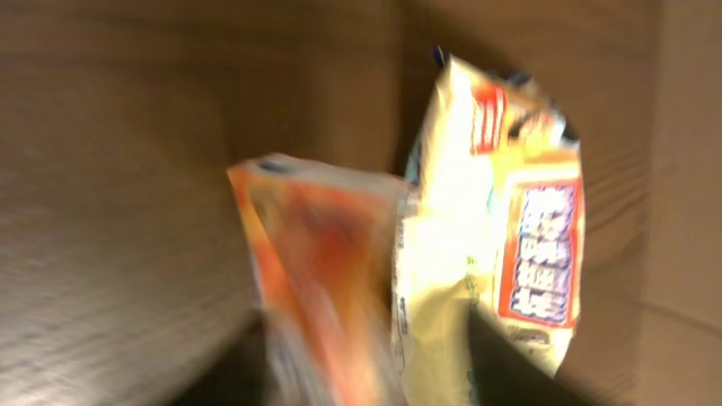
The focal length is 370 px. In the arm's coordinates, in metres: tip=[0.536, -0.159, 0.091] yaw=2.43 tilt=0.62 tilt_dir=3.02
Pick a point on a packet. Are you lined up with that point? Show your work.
Packet: pixel (490, 229)
Where the gripper would land if it went straight down: (261, 258)
Offset right in the picture ≈ 0.118 m
Offset up in the picture ≈ 0.009 m
Picture right, in the arm's axes = (cos(yaw), sin(yaw)) = (cos(2.43), sin(2.43)) = (-0.757, 0.653)
Picture up, in the arm's axes = (-sin(yaw), cos(yaw)) = (-0.653, -0.757)
Move = offset right × picture right + offset up × picture up = 0.118 × (-0.757, 0.653) + 0.009 × (-0.653, -0.757) = (-0.095, 0.070) m
Goal = tip + move = (0.536, -0.159) + (-0.095, 0.070) = (0.441, -0.089) m
Distance to move = √((-0.095)² + 0.070²) = 0.118 m
Lined up (within 0.02 m)? 0.118 ≥ 0.02, so no
